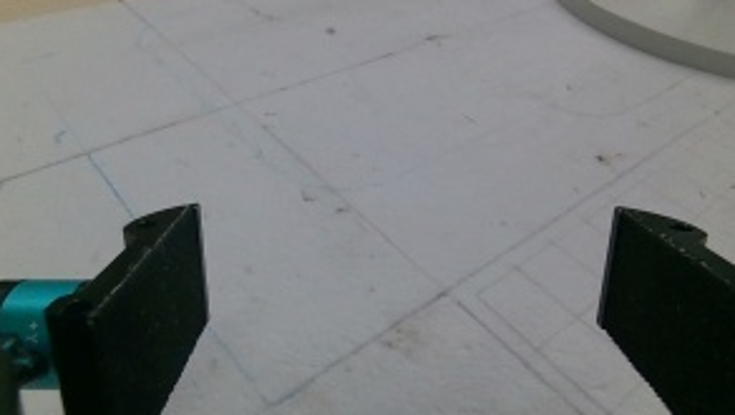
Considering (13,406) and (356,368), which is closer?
(13,406)

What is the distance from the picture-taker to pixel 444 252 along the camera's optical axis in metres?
0.183

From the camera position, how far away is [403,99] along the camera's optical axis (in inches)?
9.94

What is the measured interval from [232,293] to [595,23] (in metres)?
0.279

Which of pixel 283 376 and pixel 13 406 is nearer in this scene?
pixel 13 406

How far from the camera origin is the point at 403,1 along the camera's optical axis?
1.111ft

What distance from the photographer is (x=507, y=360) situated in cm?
15.4

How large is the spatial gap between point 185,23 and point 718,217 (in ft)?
0.869

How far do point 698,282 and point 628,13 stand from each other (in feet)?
0.960

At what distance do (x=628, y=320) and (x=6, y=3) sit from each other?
1.105 feet

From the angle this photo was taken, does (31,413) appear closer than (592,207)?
Yes

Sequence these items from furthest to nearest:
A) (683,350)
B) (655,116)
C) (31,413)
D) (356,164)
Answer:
(655,116) → (356,164) → (31,413) → (683,350)

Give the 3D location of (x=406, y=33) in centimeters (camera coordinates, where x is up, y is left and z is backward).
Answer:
(9.6, -2.1, -30.3)

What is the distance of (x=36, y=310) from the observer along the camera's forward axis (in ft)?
0.242

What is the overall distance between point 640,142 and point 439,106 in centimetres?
9.0

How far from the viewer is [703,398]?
0.078m

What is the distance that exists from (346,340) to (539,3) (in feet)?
0.935

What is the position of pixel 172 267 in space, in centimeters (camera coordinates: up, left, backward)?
(-1.0, 3.2, -8.7)

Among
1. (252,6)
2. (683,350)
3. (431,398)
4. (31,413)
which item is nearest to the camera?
(683,350)

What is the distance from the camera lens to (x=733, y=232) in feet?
0.671

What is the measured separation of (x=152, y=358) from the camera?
7.8 centimetres

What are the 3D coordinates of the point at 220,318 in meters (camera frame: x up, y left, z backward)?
(-0.032, 0.042, -0.155)

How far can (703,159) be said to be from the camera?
239mm
